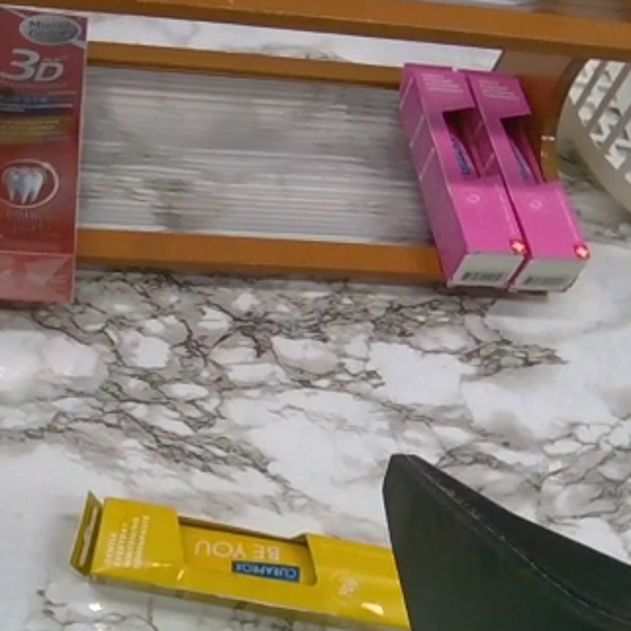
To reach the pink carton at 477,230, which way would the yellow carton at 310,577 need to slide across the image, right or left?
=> right
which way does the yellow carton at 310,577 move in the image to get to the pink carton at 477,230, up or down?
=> up
